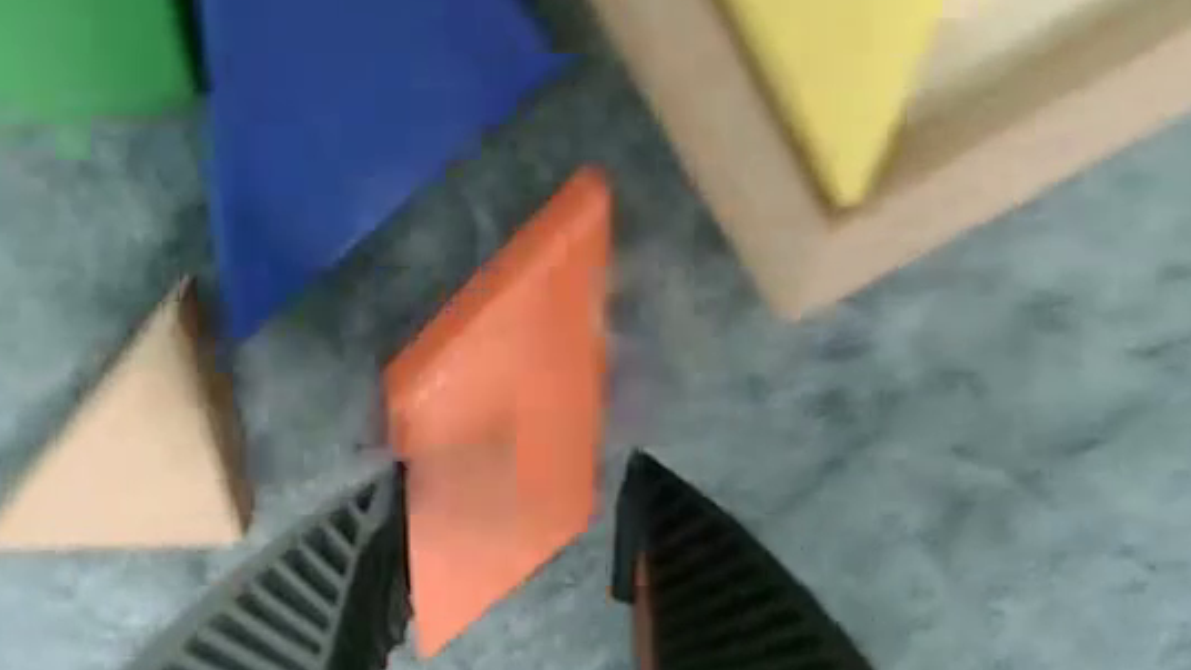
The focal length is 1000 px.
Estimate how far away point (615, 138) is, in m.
0.11
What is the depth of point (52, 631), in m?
0.14
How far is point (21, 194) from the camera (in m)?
0.11
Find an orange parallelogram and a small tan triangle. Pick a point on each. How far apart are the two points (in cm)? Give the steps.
Orange parallelogram: pixel (506, 373), depth ≈ 11.6 cm
Small tan triangle: pixel (143, 453), depth ≈ 11.3 cm
Offset across the image ≈ 4.2 cm
Depth offset = 11.6 − 11.3 = 0.3 cm
Straight-line distance = √(offset across the image² + depth offset²) = √(4.2² + 0.3²) = 4.2 cm
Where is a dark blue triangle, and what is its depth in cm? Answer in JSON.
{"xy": [338, 65], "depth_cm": 9.3}
